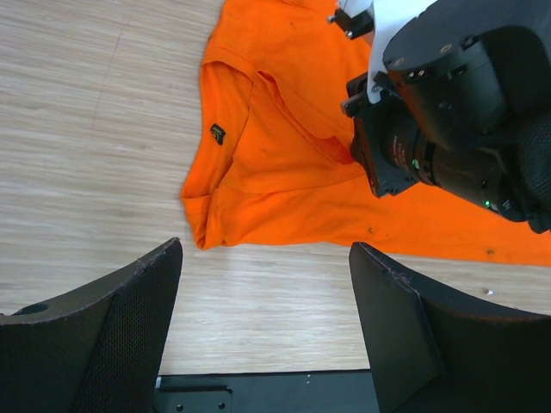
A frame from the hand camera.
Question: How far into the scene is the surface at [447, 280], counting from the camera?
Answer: 431 millimetres.

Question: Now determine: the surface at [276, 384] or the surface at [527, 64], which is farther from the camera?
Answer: The surface at [276, 384].

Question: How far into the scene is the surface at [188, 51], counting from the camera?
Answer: 358 millimetres.

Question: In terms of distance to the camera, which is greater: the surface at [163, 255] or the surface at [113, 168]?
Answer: The surface at [113, 168].

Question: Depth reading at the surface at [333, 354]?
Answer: 379 millimetres.

